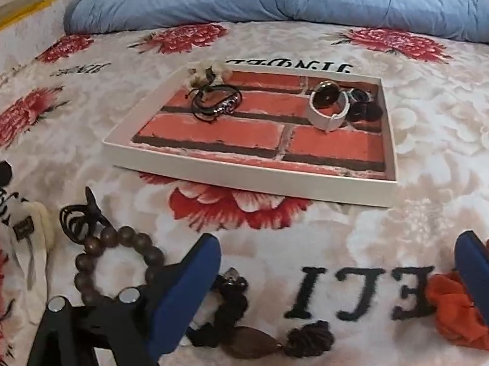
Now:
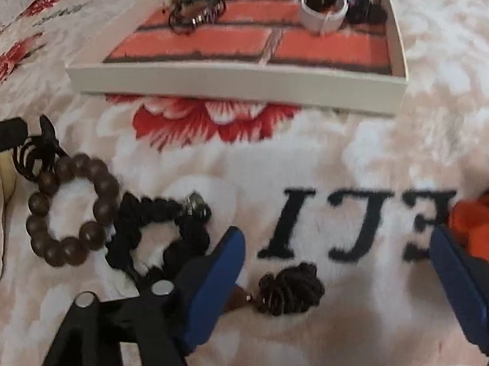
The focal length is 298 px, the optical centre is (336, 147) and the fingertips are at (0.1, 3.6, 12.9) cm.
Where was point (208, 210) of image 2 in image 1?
[245, 282]
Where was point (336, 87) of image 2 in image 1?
[340, 186]
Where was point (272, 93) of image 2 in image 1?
[288, 190]
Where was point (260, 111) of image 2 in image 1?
[279, 203]
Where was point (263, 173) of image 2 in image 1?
[284, 254]
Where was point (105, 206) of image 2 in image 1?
[153, 273]
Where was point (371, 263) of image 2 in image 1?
[368, 321]
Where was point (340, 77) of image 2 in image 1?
[343, 179]
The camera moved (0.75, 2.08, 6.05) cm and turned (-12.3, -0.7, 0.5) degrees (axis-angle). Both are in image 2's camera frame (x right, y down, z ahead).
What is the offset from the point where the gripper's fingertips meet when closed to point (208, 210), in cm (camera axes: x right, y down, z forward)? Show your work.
In image 1: (245, 282)
Lens distortion: large, but it has little effect on this depth
Without the rotation = (245, 282) rotated by (12.3, 0.7, -0.5) degrees = (256, 211)
Shift in x = 256 - 208 = 48 px
Pixels from centre = 256 - 336 = -80 px
Depth = (focal length * move right - pixels from centre * move ahead) / shift = (298 * 0.75 - (-80) * 6.05) / 48 = (223.5 - (-484)) / 48 = 707.5 / 48 = 14.7 cm
Right of the camera ≈ -6.9 cm
Down from the camera ≈ 3.4 cm
From the fingertips = (right, down, depth) - fingertips = (-6.9, 3.4, 14.7) - (0.1, 3.6, 12.9) = (-7.0, -0.2, 1.8) cm
Between the fingers? no
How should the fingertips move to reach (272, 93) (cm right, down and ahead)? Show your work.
In image 1: (288, 190)
Lens distortion: too large to triangulate
Depth ≈ 21.7 cm
Right of the camera ≈ -4.8 cm
Down from the camera ≈ -4.1 cm
From the fingertips = (right, down, depth) - fingertips = (-4.8, -4.1, 21.7) - (0.1, 3.6, 12.9) = (-4.9, -7.7, 8.8) cm
Between the fingers? no
